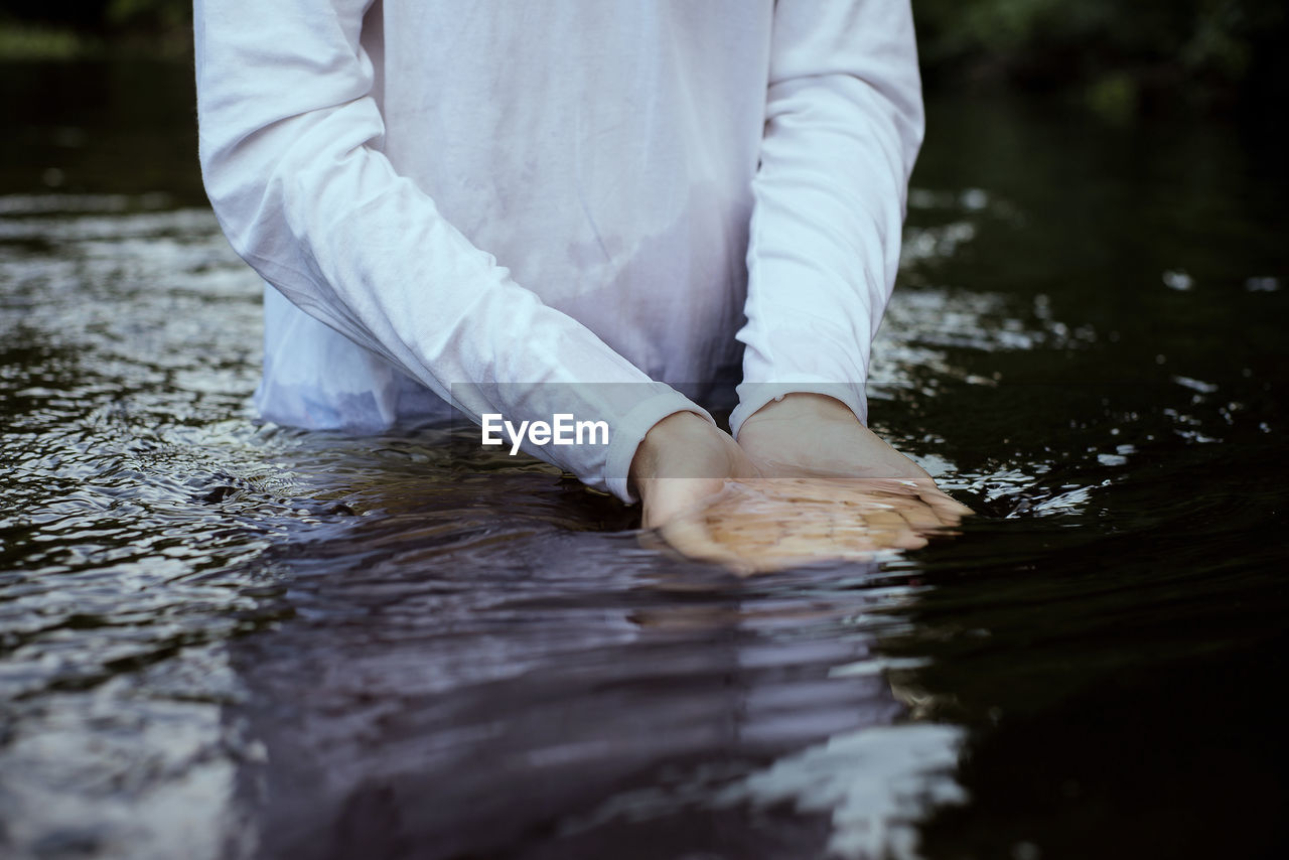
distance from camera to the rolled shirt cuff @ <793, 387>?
~134.0 centimetres
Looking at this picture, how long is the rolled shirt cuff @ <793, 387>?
~8.5 centimetres
